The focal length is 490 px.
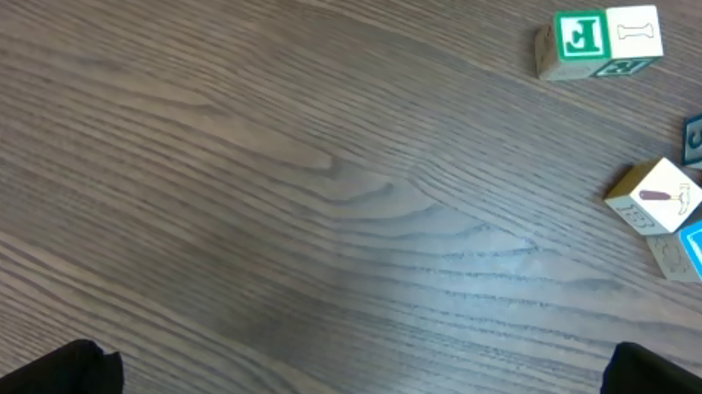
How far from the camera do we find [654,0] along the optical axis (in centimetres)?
31.5

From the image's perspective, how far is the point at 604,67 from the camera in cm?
29.0

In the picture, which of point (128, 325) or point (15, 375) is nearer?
point (15, 375)

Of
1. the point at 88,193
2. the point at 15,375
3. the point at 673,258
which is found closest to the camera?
the point at 15,375

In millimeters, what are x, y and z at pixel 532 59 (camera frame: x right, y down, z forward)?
(114, -86, 309)

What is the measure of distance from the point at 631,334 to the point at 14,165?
38.5 centimetres

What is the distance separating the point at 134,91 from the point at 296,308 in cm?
16.8

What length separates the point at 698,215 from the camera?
0.280m

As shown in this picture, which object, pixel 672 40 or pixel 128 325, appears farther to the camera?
pixel 672 40

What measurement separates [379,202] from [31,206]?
0.698ft

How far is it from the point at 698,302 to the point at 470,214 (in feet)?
0.467

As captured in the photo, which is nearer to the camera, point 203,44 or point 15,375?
point 15,375

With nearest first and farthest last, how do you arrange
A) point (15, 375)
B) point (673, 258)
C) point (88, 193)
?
point (15, 375), point (673, 258), point (88, 193)

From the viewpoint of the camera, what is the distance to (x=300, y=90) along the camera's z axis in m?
0.306

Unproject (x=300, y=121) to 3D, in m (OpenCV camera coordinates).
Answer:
(-0.031, -0.046, 0.303)

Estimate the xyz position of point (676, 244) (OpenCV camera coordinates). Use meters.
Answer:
(0.177, 0.026, 0.269)

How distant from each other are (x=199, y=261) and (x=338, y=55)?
153 mm

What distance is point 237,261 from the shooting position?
29.1cm

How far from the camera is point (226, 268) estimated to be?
0.953 feet

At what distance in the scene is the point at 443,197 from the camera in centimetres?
29.7

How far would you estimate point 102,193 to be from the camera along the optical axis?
29.6 centimetres

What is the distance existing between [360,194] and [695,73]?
22.3 centimetres

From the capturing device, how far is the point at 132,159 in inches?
11.78
